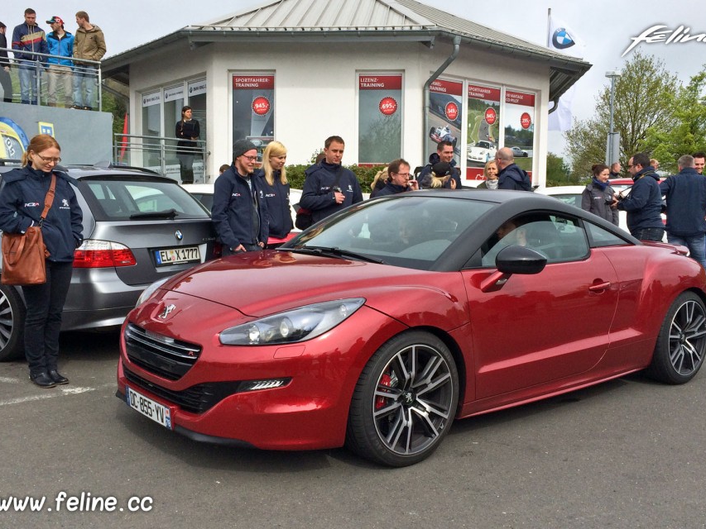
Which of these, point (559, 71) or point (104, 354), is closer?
point (104, 354)

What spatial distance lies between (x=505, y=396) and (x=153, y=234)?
3.08m

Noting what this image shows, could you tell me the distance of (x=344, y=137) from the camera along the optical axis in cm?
1584

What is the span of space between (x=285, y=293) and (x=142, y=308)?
891 mm

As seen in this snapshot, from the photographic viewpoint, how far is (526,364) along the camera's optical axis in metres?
4.00

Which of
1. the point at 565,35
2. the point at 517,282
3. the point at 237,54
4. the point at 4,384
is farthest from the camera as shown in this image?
the point at 565,35

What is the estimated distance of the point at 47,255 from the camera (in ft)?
15.5

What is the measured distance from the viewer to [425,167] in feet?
26.3

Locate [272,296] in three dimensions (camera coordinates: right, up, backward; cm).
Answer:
(-39, -15, -342)

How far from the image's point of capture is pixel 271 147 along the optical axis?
652cm

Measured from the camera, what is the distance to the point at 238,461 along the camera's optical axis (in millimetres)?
3541

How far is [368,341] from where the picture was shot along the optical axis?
10.8ft

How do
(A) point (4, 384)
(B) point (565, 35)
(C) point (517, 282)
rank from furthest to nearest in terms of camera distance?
1. (B) point (565, 35)
2. (A) point (4, 384)
3. (C) point (517, 282)

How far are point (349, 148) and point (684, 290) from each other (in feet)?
37.6

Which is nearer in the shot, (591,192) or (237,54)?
(591,192)

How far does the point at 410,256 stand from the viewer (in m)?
3.99

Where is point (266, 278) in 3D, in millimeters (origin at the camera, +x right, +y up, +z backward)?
(-454, -76, -3701)

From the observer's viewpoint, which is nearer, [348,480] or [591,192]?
[348,480]

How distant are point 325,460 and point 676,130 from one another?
3721 centimetres

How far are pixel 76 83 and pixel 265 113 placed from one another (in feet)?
13.1

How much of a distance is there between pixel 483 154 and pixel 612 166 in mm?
3793

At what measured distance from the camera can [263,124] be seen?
16027 millimetres

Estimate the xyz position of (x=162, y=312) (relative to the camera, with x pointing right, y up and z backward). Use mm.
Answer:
(-965, -246, -3601)
